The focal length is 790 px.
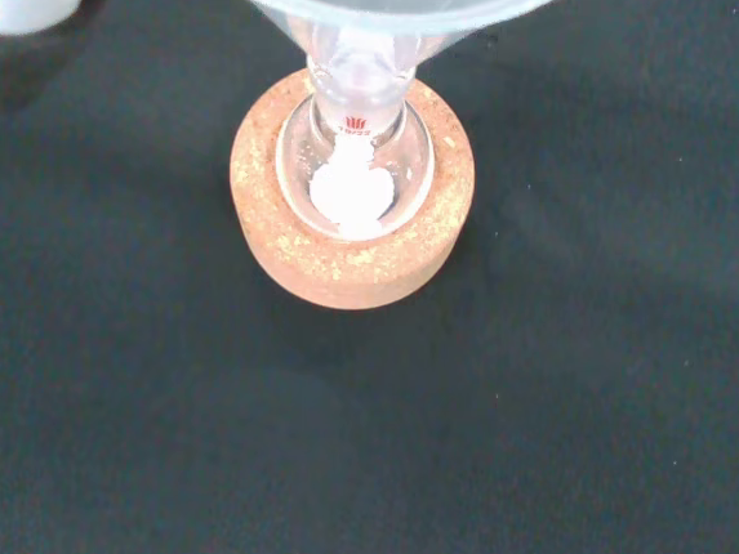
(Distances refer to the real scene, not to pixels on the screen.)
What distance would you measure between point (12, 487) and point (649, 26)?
0.925ft

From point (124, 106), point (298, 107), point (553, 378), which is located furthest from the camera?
point (124, 106)

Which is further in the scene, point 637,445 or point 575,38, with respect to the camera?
point 575,38

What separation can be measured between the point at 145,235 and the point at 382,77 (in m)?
0.13

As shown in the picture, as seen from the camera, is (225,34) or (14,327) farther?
(225,34)

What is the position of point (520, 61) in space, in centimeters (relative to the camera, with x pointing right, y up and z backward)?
(5.8, 8.3, -30.4)

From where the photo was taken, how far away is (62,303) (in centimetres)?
26.5

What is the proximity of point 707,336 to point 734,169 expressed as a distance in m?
0.07

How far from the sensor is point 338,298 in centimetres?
25.9

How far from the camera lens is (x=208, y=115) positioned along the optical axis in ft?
0.95

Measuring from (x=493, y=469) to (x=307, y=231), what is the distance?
0.10 metres

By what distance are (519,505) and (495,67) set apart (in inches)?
6.36

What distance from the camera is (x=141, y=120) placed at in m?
0.29

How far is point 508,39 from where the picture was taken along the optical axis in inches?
12.06

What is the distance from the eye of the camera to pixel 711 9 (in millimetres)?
315

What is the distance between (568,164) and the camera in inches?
11.47

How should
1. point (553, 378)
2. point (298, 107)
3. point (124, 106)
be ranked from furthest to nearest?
point (124, 106) → point (553, 378) → point (298, 107)

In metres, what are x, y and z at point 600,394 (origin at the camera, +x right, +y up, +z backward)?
(0.078, -0.040, -0.266)

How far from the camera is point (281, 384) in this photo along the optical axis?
26.1 cm

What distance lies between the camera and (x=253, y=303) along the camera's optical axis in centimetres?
26.9

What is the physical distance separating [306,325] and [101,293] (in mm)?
69

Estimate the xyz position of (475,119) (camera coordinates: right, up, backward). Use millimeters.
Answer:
(40, 59, -295)

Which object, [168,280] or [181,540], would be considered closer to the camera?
[181,540]
